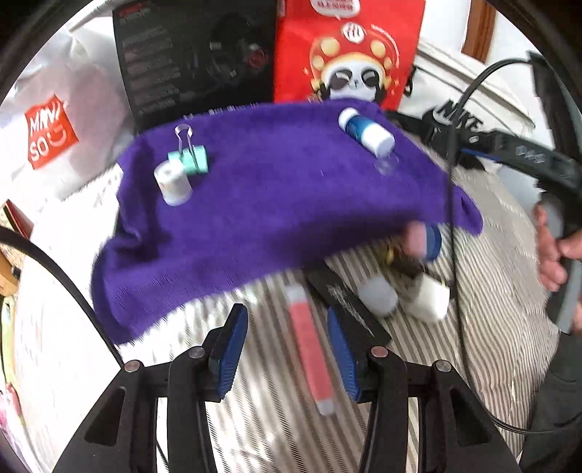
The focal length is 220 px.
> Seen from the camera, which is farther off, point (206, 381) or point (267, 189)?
I think point (267, 189).
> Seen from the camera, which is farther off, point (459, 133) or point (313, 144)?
I think point (313, 144).
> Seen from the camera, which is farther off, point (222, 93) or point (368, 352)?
I think point (222, 93).
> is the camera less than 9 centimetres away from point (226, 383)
Yes
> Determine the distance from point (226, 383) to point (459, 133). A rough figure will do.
I'd say 24 centimetres.
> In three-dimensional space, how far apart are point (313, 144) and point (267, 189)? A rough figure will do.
It's about 10 centimetres.
